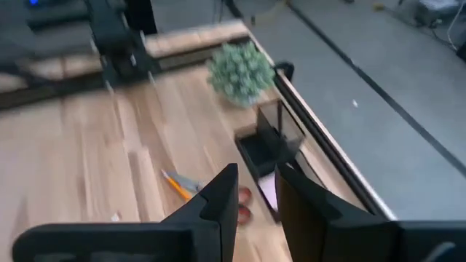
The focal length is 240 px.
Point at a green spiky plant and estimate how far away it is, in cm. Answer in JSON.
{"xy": [242, 71], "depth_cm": 49.2}
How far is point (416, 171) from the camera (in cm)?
148.8
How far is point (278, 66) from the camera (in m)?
0.65
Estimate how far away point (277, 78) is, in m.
0.65
